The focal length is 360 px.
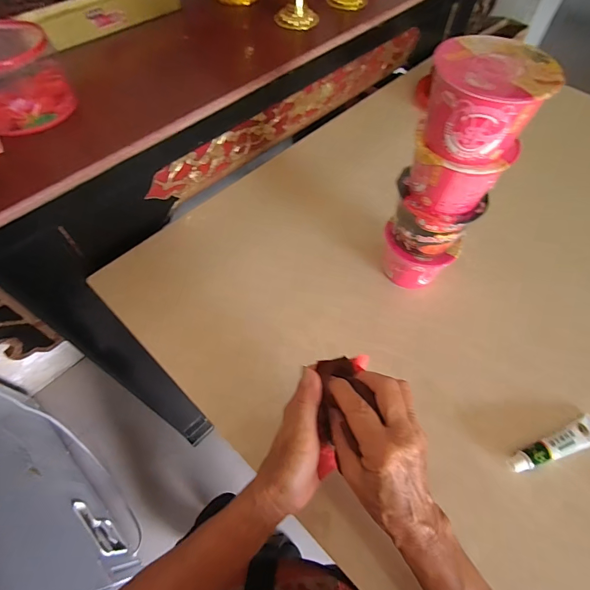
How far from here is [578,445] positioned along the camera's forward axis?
1.275 ft

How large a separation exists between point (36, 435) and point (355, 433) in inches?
46.90

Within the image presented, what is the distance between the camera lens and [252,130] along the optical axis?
59.0 centimetres

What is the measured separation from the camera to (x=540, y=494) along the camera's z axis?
37.9cm

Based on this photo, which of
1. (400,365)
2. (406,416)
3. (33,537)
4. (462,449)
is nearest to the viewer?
(406,416)

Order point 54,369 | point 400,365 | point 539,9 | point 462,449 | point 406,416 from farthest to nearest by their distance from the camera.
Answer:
point 539,9, point 54,369, point 400,365, point 462,449, point 406,416

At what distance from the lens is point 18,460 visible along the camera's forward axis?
2.874 feet

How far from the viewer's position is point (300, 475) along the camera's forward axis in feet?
0.946

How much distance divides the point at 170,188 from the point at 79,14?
25.9 centimetres

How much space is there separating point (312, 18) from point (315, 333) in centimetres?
49.2

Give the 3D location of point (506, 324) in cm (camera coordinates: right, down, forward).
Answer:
(27.7, 3.8, 47.2)

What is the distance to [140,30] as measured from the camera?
56.7cm

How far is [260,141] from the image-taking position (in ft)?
2.025

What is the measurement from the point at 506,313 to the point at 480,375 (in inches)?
4.29

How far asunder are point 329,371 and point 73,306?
0.421 meters

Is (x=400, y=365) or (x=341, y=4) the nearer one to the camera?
(x=400, y=365)

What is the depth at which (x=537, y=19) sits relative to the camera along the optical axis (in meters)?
1.882

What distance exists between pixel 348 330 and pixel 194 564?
0.930 feet

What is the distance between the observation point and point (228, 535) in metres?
0.289

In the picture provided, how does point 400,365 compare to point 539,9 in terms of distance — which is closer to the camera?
point 400,365

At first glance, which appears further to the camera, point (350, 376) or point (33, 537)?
point (33, 537)

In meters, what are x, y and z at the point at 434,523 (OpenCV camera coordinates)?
(0.108, 0.177, 0.280)

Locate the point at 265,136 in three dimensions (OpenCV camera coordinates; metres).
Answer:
(-0.051, -0.272, 0.617)
